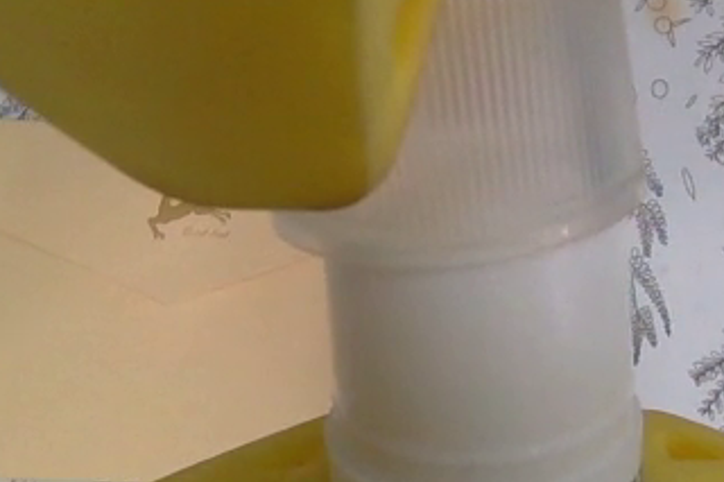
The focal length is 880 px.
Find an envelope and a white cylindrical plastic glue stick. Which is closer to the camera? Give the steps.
Envelope: pixel (28, 315), depth ~ 26.8 cm
White cylindrical plastic glue stick: pixel (485, 410), depth ~ 5.9 cm
Depths: 5.9 < 26.8
Closer: white cylindrical plastic glue stick
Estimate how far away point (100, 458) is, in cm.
25.9
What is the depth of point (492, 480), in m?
0.059
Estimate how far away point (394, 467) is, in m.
0.060
